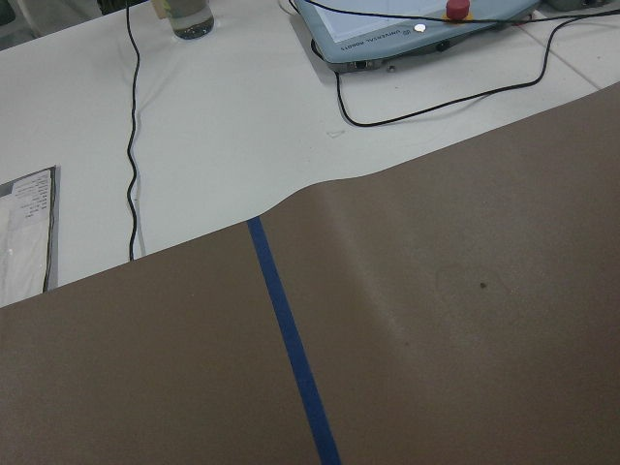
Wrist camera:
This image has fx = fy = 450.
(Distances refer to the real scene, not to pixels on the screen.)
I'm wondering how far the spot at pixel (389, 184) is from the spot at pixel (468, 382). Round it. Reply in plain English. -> That's roughly 15 cm.
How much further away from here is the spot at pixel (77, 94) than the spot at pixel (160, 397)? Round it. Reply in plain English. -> Looks like 41 cm.
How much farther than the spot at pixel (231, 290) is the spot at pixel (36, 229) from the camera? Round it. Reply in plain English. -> It's 21 cm farther away.
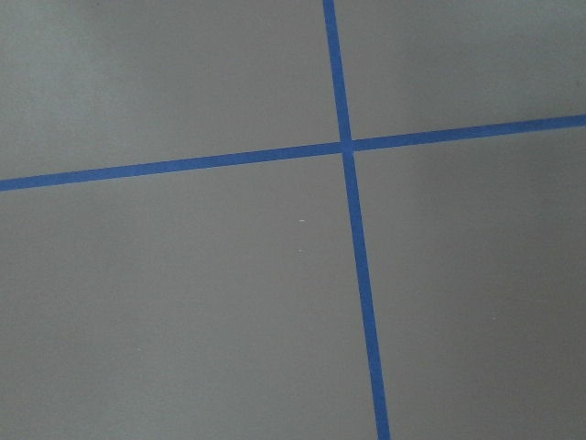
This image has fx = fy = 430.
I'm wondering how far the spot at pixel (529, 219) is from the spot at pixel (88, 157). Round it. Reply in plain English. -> That's roughly 38 cm.
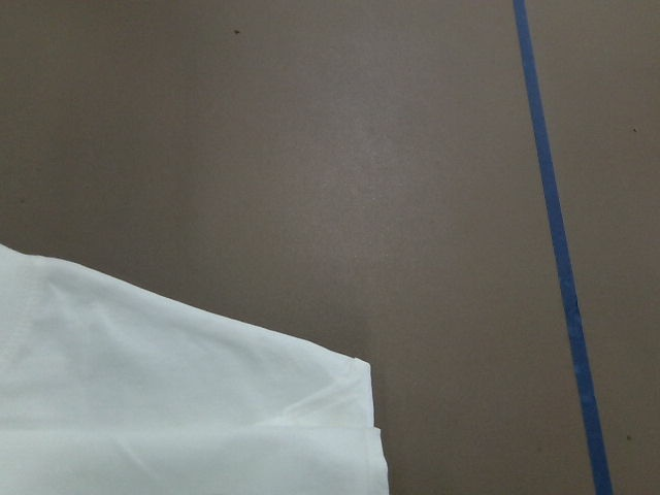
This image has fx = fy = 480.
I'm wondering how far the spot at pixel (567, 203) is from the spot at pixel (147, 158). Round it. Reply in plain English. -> That's roughly 27 cm.
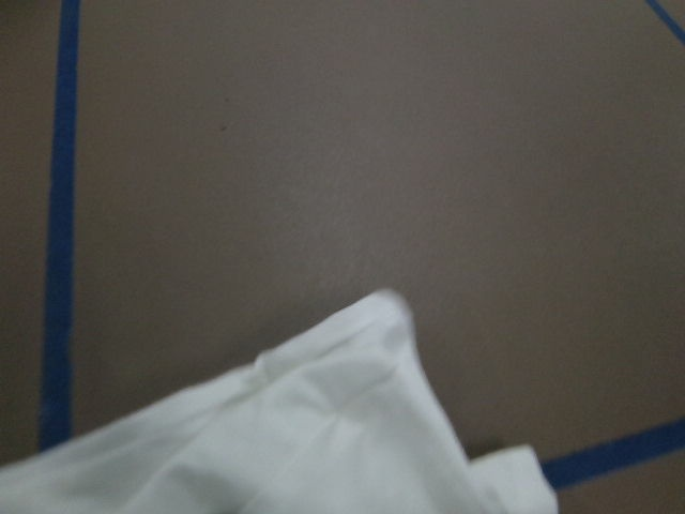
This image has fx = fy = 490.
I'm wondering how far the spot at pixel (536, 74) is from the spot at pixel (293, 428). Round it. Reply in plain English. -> That's roughly 26 cm.
